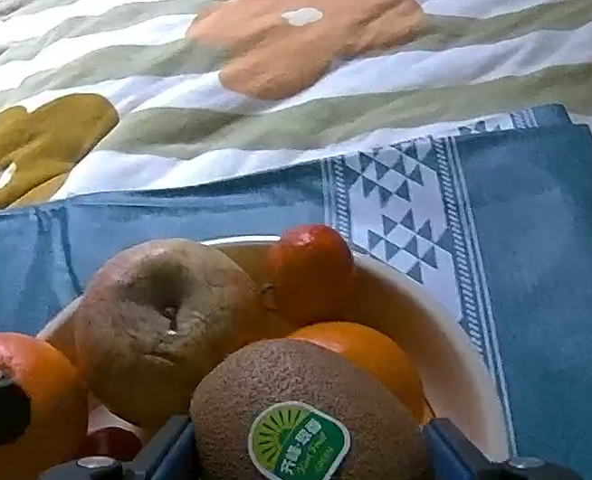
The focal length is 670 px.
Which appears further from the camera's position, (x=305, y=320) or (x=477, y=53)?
(x=477, y=53)

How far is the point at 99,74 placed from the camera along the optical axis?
0.808 metres

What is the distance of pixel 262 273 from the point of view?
274mm

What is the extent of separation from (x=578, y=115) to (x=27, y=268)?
0.513 m

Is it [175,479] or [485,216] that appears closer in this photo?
[175,479]

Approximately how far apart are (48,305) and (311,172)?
155 millimetres

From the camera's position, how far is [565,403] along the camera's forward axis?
24.0 cm

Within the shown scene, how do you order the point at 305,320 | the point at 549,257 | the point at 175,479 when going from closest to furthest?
the point at 175,479, the point at 305,320, the point at 549,257

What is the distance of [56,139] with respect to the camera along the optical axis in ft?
2.455

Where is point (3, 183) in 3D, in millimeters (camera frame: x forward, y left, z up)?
(731, 339, 68)

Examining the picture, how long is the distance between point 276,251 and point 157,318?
2.04 inches

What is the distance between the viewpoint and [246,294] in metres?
0.243

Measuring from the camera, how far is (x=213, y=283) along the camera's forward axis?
0.789 feet

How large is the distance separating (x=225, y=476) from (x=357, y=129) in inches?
22.82

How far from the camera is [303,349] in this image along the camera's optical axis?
0.466 ft

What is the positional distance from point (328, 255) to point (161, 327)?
0.065 m

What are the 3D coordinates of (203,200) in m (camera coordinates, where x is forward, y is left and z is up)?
(0.365, 0.050, 0.022)

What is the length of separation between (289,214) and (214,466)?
8.88 inches

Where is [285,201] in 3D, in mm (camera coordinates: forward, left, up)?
(351, 5, 20)

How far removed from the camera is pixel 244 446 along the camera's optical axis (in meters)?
0.124

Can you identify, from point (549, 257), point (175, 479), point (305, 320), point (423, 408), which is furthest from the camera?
point (549, 257)

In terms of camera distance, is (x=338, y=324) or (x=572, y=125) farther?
(x=572, y=125)

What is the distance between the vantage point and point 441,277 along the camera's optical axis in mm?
298
